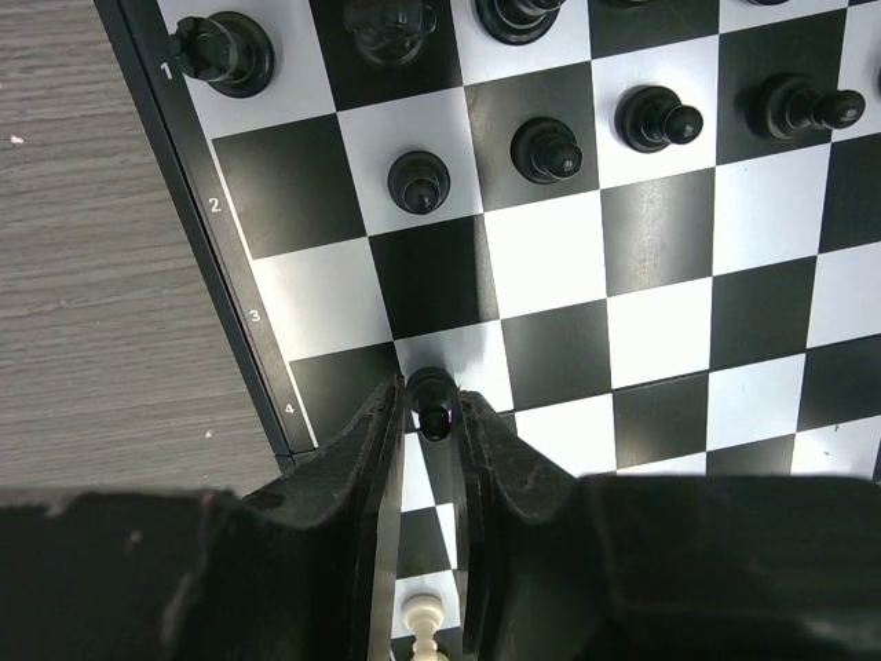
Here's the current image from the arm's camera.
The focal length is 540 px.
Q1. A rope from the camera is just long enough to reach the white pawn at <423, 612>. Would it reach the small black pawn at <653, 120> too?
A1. yes

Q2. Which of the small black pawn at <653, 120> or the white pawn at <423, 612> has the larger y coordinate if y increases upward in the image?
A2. the small black pawn

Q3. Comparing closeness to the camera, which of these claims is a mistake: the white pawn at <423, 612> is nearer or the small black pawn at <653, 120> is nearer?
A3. the white pawn is nearer

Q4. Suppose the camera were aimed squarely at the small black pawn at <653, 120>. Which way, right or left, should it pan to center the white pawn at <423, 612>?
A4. left

